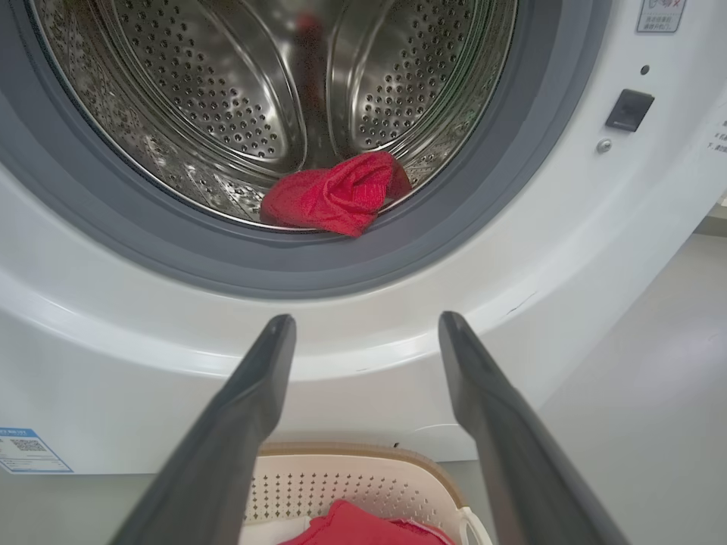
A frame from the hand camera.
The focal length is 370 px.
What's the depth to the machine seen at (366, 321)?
It's about 30.9 cm away.
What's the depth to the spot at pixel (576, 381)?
It's about 63.0 cm away.
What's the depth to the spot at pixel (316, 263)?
It's about 27.8 cm away.
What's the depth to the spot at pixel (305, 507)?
It's about 40.4 cm away.
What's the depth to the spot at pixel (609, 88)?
It's about 20.2 cm away.
